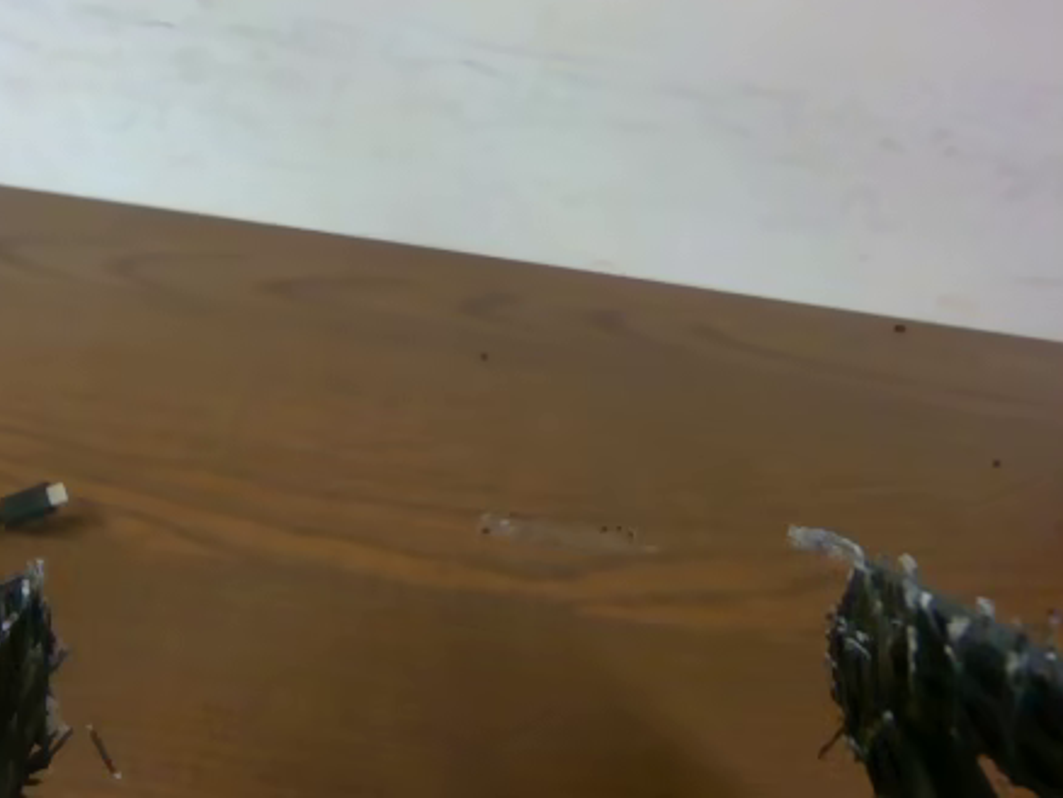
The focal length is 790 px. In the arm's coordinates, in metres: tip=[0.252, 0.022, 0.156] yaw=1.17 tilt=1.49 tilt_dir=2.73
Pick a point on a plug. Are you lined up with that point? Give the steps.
Plug: at (37, 503)
Spot straight below the gripper: below the image
Gap right in the image ≈ -0.143 m
Gap up in the image ≈ 0.182 m
Image right, in the arm's axes = (cos(yaw), sin(yaw)) = (cos(1.17), sin(1.17)) = (0.390, 0.921)
Image up, in the arm's axes = (-sin(yaw), cos(yaw)) = (-0.921, 0.390)
Move = gap right · image right + gap up · image up = -0.143 · (0.390, 0.921) + 0.182 · (-0.921, 0.390) = (-0.223, -0.061) m
New position = tip + move = (0.252, 0.022) + (-0.223, -0.061) = (0.029, -0.039) m
Length of the move = √((-0.223)² + (-0.061)²) = 0.231 m
Lined up (within 0.02 m)? 0.231 ≥ 0.02, so no
